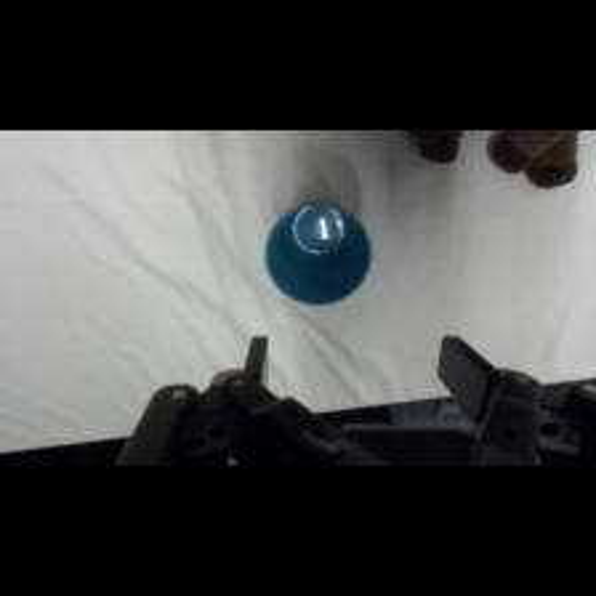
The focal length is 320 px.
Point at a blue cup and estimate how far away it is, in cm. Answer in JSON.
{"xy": [315, 256], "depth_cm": 31.4}
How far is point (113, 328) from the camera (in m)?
0.385
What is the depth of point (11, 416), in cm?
46.7
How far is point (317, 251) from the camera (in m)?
0.315
